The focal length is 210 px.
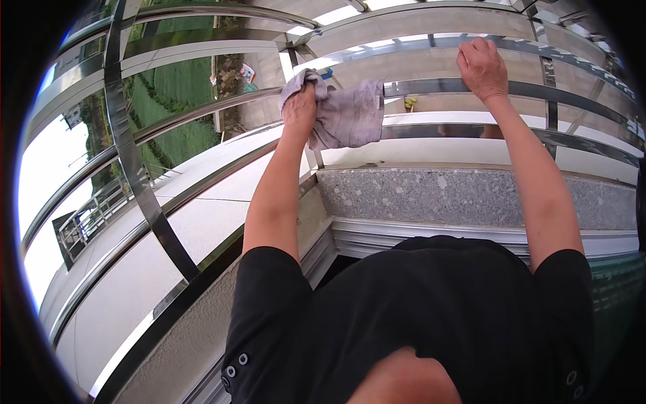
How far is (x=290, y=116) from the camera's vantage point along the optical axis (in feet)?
1.332

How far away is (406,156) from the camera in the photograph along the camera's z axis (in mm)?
608

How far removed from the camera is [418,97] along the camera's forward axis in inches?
172.15

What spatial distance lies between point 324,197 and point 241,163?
265mm

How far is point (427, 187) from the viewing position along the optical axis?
1.370 ft

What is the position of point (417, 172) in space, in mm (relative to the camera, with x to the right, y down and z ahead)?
(173, -67, 415)

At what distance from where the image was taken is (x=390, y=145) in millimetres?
665

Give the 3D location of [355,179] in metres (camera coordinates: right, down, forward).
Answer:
(0.045, -0.059, 0.492)

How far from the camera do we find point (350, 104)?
0.424 meters

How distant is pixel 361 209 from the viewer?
1.727 ft

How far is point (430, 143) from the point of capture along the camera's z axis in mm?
578

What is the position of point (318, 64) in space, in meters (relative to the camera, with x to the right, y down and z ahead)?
(-0.044, -0.349, 0.431)

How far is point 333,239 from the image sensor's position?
0.591 metres
